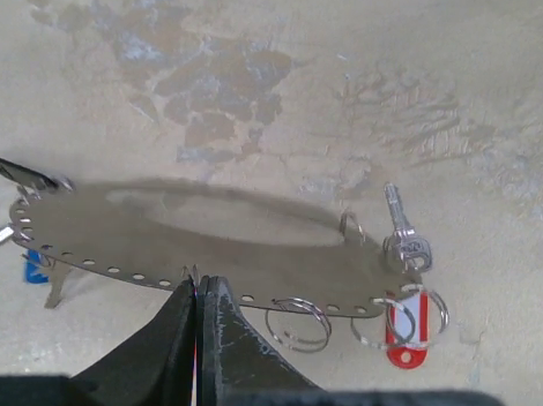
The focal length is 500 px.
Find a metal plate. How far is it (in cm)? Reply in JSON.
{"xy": [86, 231], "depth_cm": 25.2}
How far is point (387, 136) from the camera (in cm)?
29.1
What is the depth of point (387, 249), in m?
0.277
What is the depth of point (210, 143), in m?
0.284
